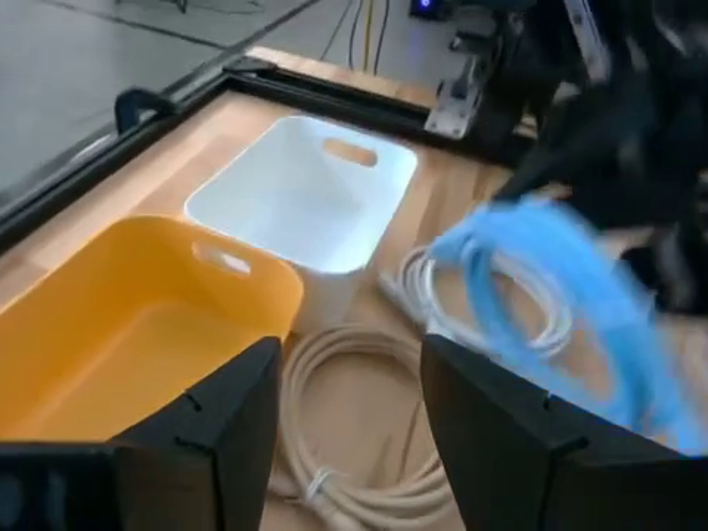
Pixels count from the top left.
side shift to align with the white bin at <303, 201>	13 mm left.
TCP to the orange bin at <168, 295> along tool axis	248 mm.
the light blue coil left/right of gripper	Right.
forward gap from the gripper tips along the gripper's pointing direction to the light blue coil	53 mm.
